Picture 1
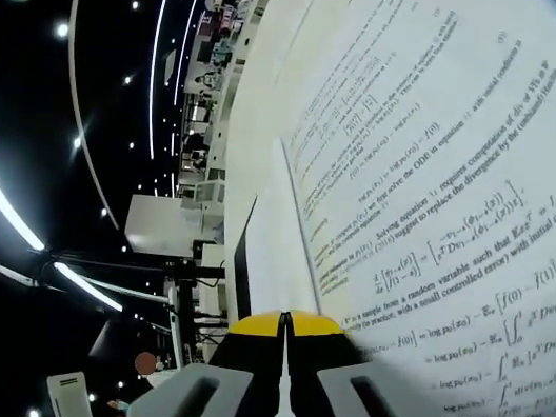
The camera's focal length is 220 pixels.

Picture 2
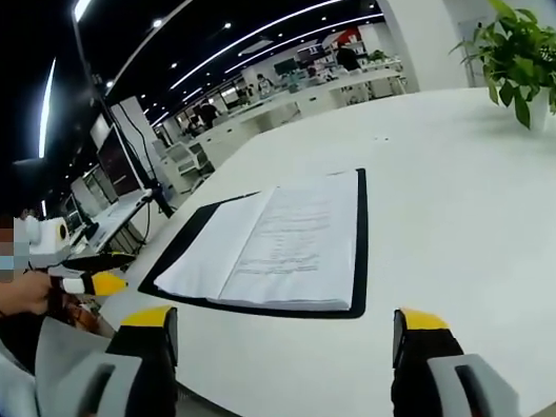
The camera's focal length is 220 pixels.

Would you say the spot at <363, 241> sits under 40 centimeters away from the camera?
yes
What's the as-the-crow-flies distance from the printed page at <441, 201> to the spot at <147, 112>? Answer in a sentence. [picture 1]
The 3D distance between the printed page at <441, 201> and the spot at <147, 112> comes to 554.5 centimeters.
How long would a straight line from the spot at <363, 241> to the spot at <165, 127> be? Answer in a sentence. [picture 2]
The 3D distance between the spot at <363, 241> and the spot at <165, 127> comes to 611.8 centimeters.
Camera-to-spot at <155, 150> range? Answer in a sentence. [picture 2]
The camera is separated from the spot at <155, 150> by 341.9 centimeters.
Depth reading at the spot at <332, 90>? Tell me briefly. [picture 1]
The depth of the spot at <332, 90> is 11.8 centimeters.
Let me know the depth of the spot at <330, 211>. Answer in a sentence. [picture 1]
The image puts the spot at <330, 211> at a depth of 11.1 centimeters.
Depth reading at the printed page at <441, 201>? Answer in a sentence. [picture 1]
From where the picture was taken, the printed page at <441, 201> is about 5.3 centimeters away.
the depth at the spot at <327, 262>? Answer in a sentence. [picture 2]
Measured from the camera, the spot at <327, 262> is 26.1 centimeters away.
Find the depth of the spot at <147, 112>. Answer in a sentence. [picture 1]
The camera sees the spot at <147, 112> at a depth of 412.5 centimeters.
